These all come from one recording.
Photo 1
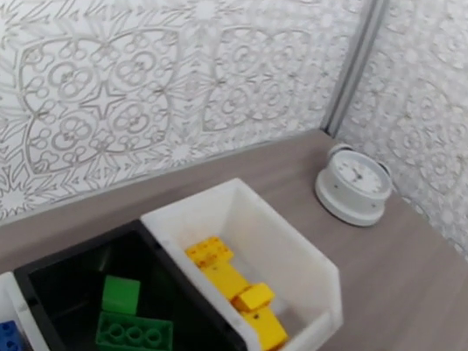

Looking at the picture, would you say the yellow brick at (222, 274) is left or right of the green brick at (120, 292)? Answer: Right
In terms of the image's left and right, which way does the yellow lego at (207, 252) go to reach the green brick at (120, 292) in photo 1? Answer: Left
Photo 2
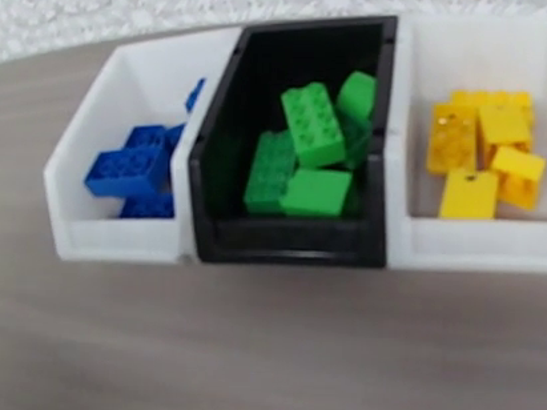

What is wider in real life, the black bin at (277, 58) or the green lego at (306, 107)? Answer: The black bin
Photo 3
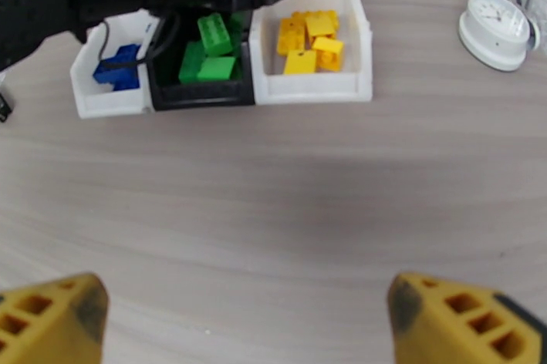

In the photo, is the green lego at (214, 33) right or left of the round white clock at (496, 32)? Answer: Left
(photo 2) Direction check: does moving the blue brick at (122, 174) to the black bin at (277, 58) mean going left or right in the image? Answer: Right
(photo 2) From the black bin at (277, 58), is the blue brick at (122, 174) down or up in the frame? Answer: Down
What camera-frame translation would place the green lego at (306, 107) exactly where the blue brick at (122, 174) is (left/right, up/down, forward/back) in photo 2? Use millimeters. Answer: 137 mm left, 44 mm down, 0 mm back
